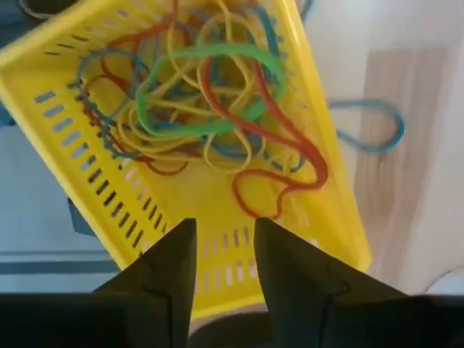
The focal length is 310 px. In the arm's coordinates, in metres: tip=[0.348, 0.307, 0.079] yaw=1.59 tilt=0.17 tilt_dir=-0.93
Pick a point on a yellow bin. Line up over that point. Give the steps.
Yellow bin: pixel (133, 203)
Going straight down, the gripper lands at: (234, 148)
Offset right in the picture ≈ -0.054 m
Offset up in the picture ≈ -0.028 m
Picture right, in the arm's axes = (cos(yaw), sin(yaw)) = (cos(1.59), sin(1.59)) = (-0.019, 1.000)
Picture up, in the arm's axes = (-sin(yaw), cos(yaw)) = (-1.000, -0.019)
Move = offset right × picture right + offset up × picture up = -0.054 × (-0.019, 1.000) + (-0.028) × (-1.000, -0.019) = (0.029, -0.053) m
Target = tip + move = (0.348, 0.307) + (0.029, -0.053) = (0.377, 0.254) m
Distance to move = √(0.029² + (-0.053)²) = 0.060 m
Lined up to begin with (within 0.02 m)? 0.060 ≥ 0.02, so no
